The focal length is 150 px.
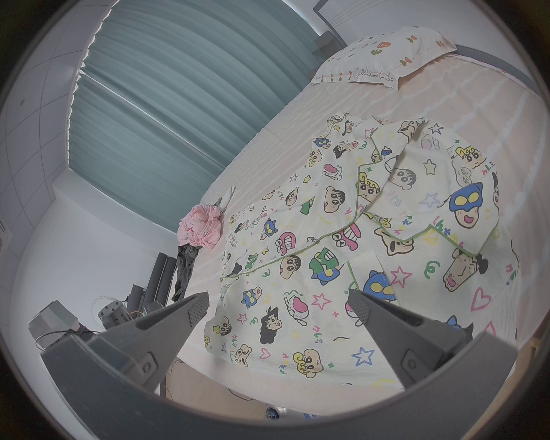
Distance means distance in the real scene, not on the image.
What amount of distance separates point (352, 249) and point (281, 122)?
857 millimetres

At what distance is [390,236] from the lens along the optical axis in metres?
0.15

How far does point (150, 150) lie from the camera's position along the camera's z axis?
1306 millimetres

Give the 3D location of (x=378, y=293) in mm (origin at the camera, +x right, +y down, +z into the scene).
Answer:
(119, 84, 138)

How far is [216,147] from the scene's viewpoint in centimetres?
144.1

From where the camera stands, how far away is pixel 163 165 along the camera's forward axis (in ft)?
4.82

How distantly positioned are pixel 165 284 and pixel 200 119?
2283mm

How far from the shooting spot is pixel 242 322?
26.7cm

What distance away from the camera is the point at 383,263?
149 millimetres

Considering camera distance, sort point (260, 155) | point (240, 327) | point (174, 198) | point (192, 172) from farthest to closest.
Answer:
point (174, 198)
point (192, 172)
point (260, 155)
point (240, 327)

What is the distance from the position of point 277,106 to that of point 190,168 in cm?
119.1

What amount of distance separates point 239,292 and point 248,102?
1.53 meters

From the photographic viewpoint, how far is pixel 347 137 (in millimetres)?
294

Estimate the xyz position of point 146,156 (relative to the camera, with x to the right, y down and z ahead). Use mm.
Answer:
(-1543, -766, 1341)

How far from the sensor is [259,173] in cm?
59.7

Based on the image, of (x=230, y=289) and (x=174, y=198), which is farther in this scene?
(x=174, y=198)

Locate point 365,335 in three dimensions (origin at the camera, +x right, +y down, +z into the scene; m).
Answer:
(0.102, 0.129, 0.124)

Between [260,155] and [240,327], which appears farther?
[260,155]

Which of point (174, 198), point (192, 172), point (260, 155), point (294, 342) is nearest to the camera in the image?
point (294, 342)

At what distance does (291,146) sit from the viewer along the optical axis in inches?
19.71

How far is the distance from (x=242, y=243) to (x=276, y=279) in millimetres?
176

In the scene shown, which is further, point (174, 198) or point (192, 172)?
point (174, 198)

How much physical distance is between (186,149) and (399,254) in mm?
1867
